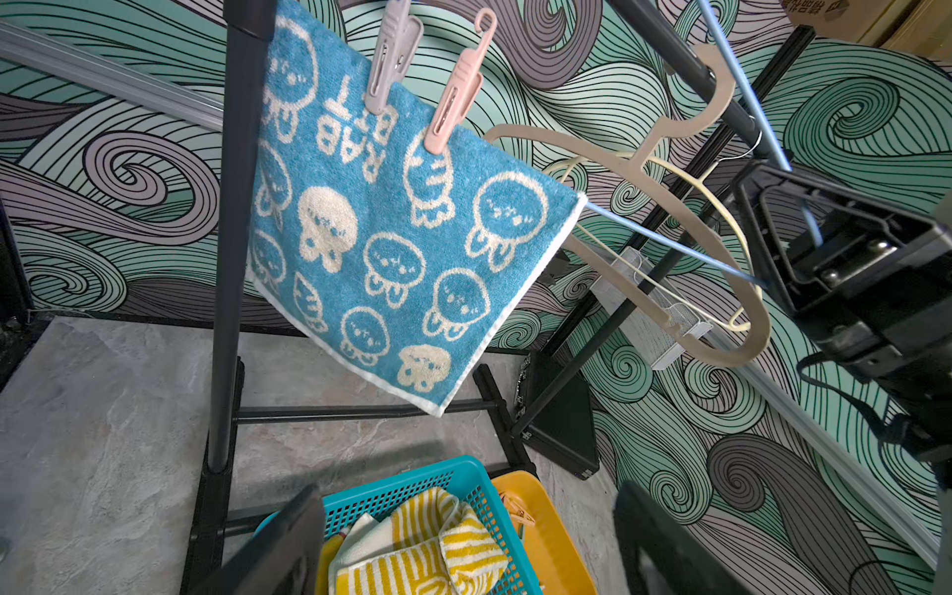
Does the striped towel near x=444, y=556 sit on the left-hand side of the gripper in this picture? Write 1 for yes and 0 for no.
1
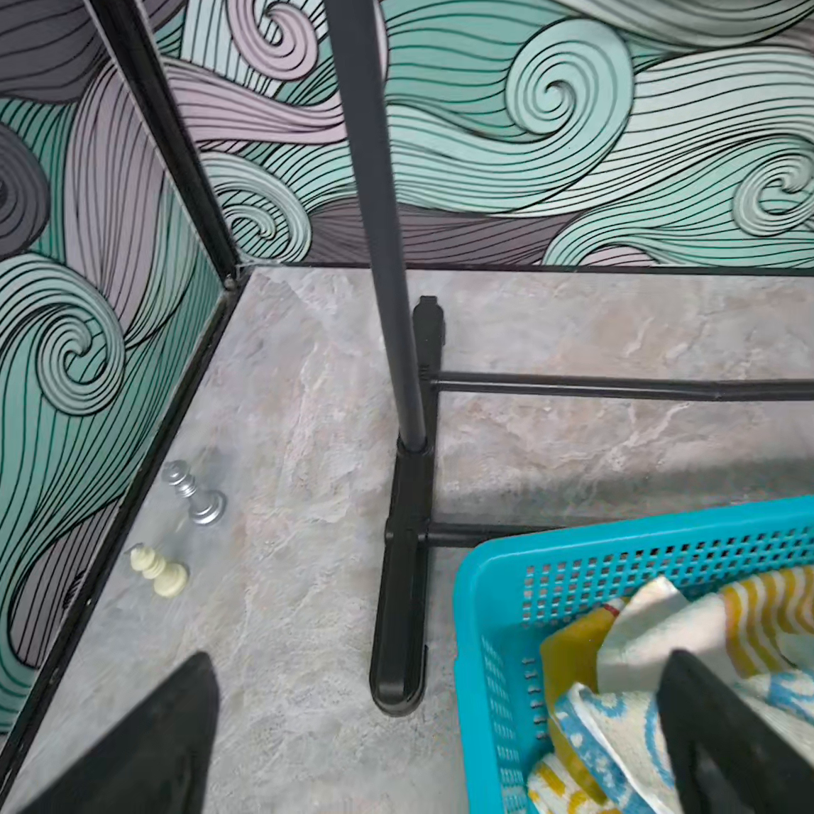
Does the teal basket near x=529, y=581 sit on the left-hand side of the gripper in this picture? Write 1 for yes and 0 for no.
0
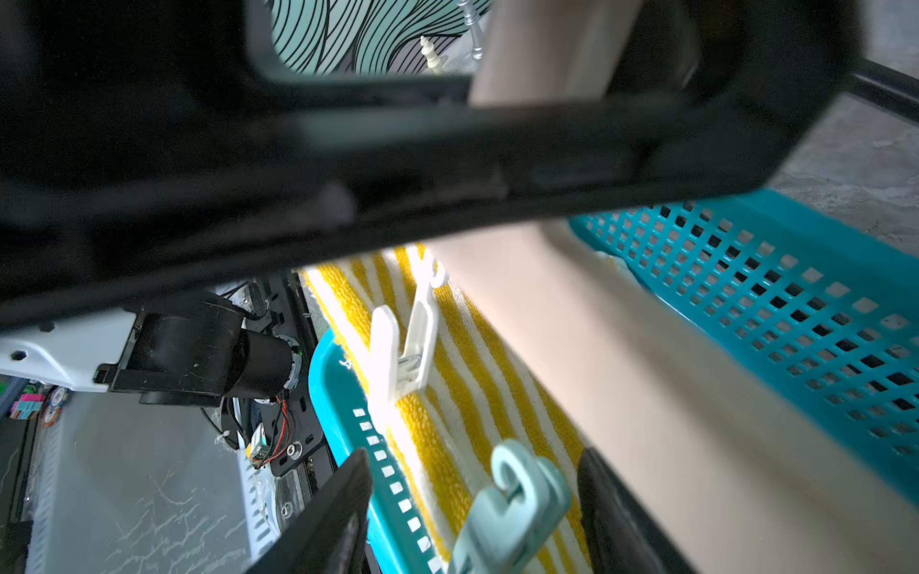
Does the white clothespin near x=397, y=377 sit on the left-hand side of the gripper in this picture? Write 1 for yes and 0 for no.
1
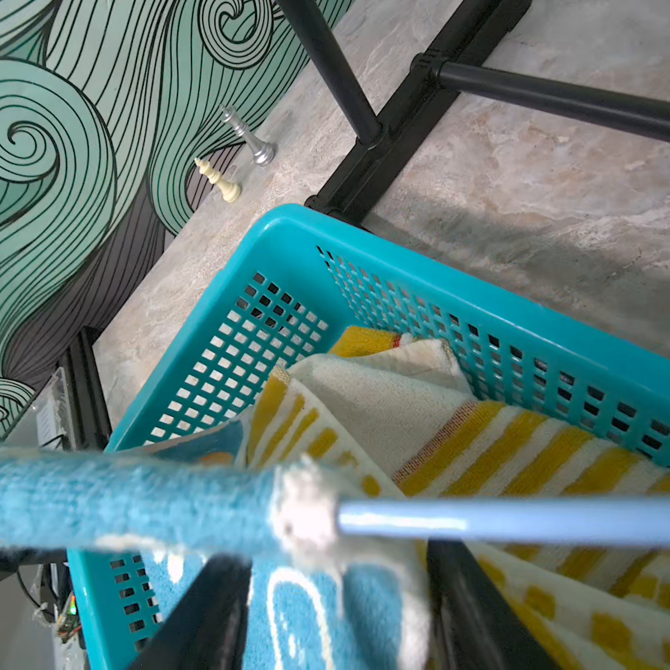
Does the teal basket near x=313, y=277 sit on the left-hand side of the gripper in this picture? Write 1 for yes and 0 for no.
1
